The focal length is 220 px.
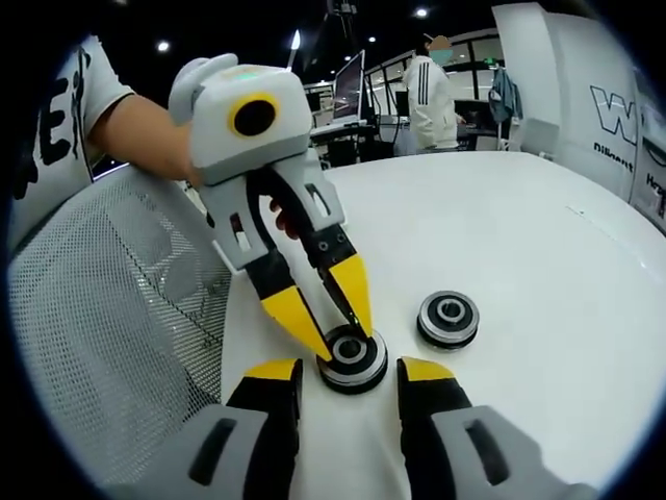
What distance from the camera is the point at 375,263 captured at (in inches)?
8.46

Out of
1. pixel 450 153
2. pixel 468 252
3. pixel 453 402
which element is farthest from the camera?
pixel 450 153

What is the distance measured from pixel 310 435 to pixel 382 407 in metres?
0.045

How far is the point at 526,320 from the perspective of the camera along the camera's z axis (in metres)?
0.123

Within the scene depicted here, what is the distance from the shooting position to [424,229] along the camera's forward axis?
0.827ft

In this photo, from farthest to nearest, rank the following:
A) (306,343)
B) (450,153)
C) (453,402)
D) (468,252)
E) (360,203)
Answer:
1. (450,153)
2. (360,203)
3. (468,252)
4. (306,343)
5. (453,402)

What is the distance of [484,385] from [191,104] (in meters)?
0.242

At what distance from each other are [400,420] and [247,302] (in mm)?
165

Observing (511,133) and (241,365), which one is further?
(511,133)

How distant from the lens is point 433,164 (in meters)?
0.514

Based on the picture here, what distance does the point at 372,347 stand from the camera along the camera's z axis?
0.119 meters

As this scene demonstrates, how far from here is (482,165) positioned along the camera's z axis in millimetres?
485

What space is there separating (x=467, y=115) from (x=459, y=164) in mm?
2031

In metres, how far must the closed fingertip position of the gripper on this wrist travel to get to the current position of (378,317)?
0.045

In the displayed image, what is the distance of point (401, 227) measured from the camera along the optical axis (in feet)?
0.861

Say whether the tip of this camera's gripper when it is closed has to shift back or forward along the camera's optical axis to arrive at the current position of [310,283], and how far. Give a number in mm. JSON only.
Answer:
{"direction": "forward", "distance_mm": 78}

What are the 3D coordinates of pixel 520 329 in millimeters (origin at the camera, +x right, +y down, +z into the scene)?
(134, 56, 119)

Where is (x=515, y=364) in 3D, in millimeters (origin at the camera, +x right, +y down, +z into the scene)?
(116, 72, 100)

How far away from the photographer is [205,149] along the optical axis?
9.0 centimetres

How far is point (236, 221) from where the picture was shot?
0.402 feet

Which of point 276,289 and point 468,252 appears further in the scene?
point 468,252

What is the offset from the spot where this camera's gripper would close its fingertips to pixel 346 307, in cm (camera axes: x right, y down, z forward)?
(-0.2, -3.1, 0.1)

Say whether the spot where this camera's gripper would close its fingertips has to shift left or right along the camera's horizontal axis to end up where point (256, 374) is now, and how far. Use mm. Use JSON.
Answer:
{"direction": "left", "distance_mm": 44}

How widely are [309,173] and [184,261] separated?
0.168m

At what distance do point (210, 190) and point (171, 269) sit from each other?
0.375 feet

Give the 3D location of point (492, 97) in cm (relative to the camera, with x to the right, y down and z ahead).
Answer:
(143.5, -151.5, 131.6)

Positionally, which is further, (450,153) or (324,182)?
(450,153)
